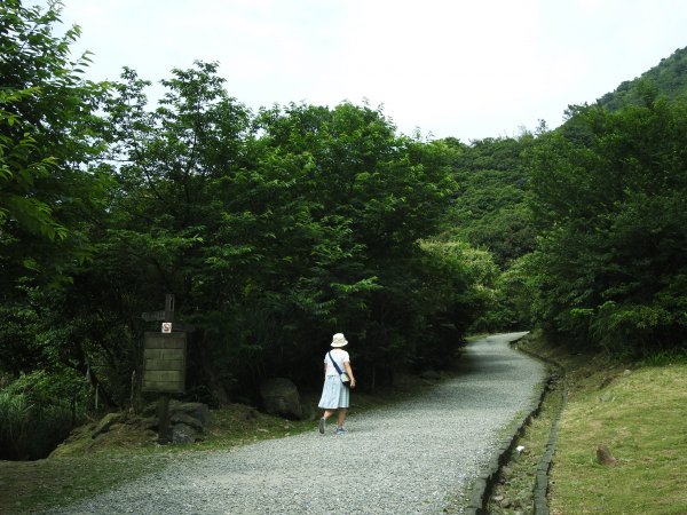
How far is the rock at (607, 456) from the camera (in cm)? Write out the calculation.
Edge pixels: (604, 445), (604, 465)
Real span ≈ 24.2 cm
Span in pixels = 465 - 445 = 20 px
Focal length ≈ 610 px
Depth = focal length * real span / span in pixels = 610 * 24.2 / 20 = 738.1 cm
